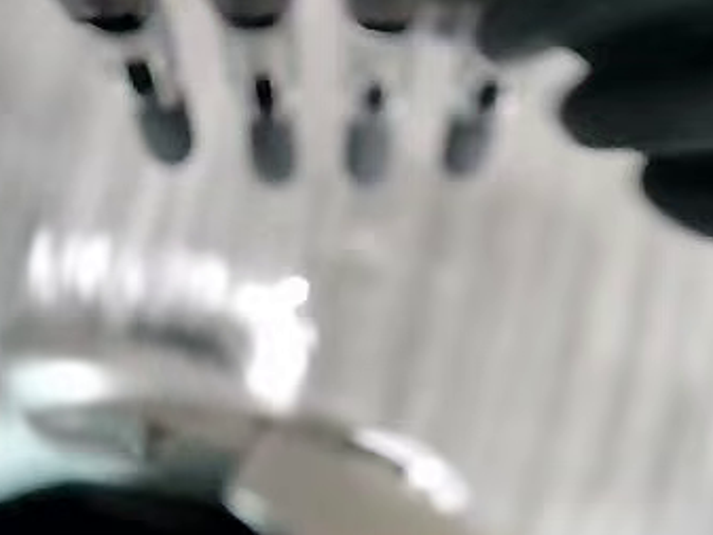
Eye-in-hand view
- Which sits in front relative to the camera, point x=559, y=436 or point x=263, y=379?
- Point x=263, y=379
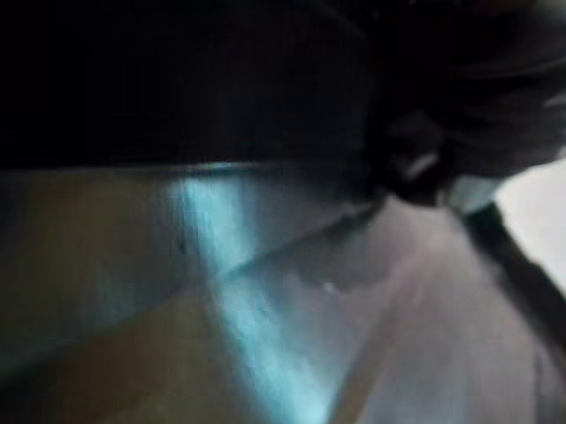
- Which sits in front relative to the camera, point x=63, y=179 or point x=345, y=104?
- Point x=63, y=179
